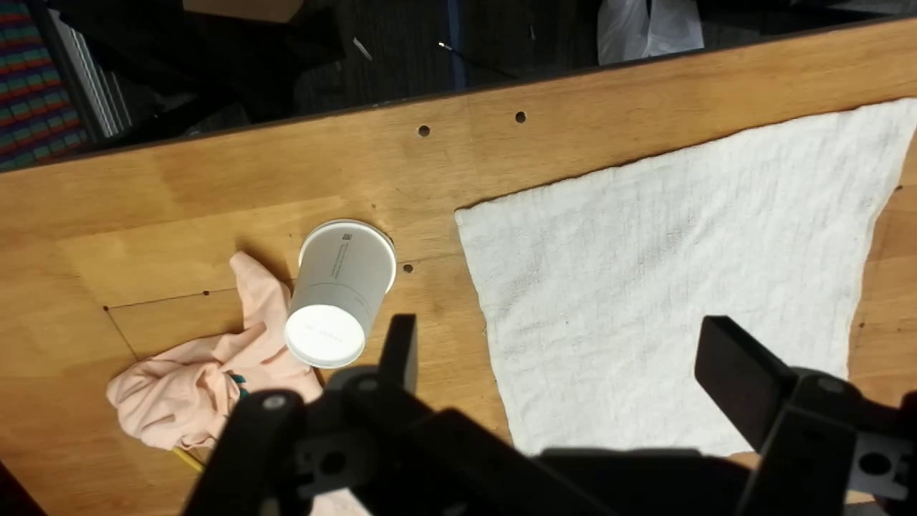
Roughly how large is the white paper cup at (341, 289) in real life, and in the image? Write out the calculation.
True size ~ 13.2 cm
Endpoints: (326, 367), (356, 221)
Apparent size = sqrt((356 - 326)**2 + (367 - 221)**2) = 149 px
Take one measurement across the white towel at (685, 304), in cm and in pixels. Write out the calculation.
True size ~ 36.8 cm
Endpoints: (490, 353), (864, 260)
Apparent size = sqrt((864 - 490)**2 + (353 - 260)**2) = 385 px
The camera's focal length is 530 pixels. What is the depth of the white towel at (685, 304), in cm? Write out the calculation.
Distance = focal length * true size / apparent size = 530 * 36.8 / 385 = 50.7 cm
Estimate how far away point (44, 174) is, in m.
0.450
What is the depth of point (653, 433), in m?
0.605
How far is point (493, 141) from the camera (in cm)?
44.2
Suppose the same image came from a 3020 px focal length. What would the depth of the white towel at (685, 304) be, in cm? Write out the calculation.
Distance = focal length * true size / apparent size = 3020 * 36.8 / 385 = 288.7 cm
